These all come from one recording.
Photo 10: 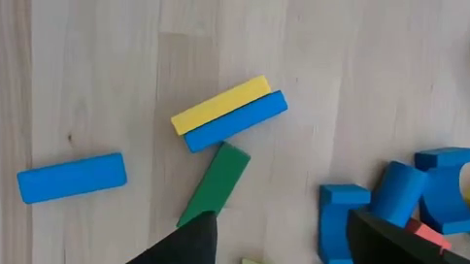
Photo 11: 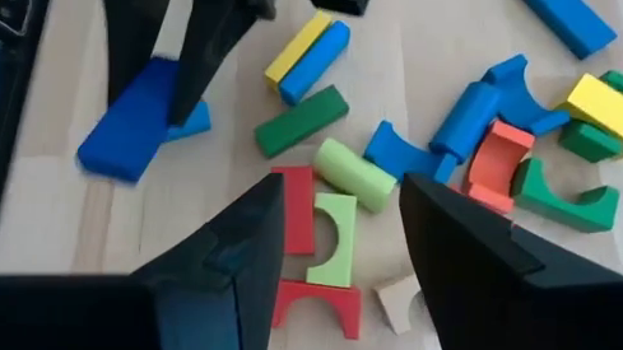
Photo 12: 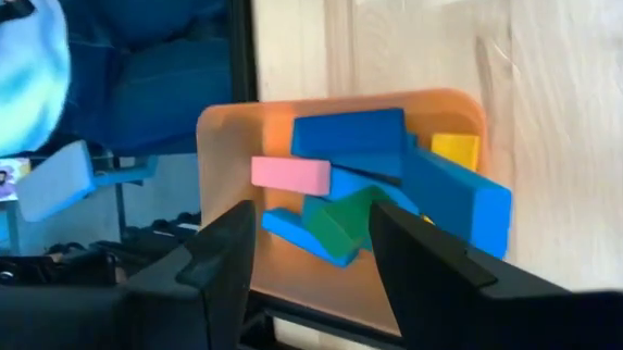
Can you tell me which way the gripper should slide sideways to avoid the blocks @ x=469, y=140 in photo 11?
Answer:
left
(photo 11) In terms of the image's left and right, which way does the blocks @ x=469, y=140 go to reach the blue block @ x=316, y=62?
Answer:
left
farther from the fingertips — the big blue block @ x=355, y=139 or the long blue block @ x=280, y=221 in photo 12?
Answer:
the long blue block
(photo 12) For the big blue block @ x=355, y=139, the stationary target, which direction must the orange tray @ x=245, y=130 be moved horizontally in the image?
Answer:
right
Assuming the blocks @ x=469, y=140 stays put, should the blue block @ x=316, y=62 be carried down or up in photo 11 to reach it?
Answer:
down
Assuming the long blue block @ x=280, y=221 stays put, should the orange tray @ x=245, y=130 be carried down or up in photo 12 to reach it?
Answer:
down
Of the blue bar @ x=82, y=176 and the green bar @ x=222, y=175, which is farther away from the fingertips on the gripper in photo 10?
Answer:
the blue bar
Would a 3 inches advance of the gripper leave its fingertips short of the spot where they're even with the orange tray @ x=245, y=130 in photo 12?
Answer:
yes
